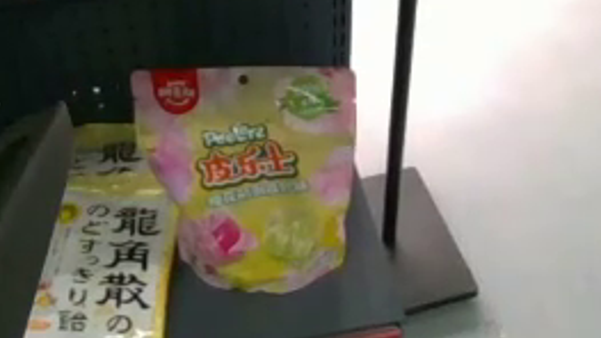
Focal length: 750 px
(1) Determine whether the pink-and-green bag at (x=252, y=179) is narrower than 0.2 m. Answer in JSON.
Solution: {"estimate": true}
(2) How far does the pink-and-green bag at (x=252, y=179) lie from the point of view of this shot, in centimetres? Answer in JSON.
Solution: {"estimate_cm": 60.0}
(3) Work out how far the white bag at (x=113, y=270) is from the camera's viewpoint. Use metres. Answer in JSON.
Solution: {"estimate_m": 0.655}
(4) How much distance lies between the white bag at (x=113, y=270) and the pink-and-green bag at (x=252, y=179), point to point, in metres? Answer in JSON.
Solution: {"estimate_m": 0.159}
